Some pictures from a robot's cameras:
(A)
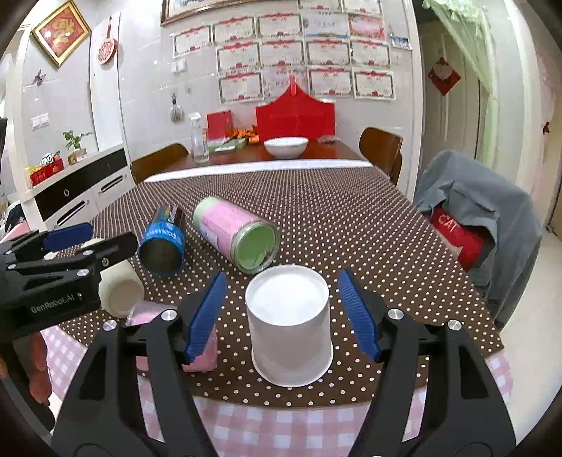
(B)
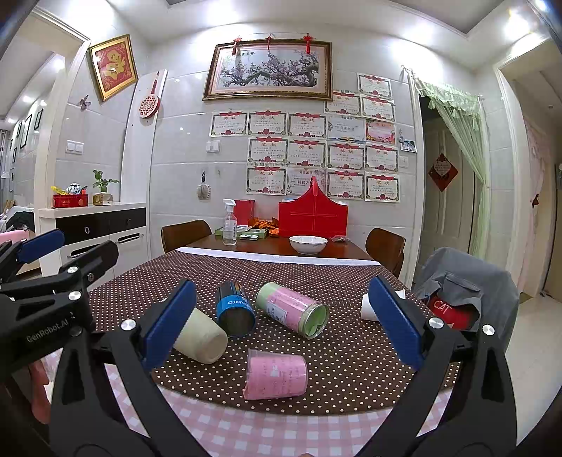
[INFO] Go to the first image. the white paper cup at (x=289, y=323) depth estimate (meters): 0.11
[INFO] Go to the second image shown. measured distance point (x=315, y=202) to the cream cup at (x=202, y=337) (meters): 1.09
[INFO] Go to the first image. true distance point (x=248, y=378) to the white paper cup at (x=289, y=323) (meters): 0.10
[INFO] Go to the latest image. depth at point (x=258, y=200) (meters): 1.50
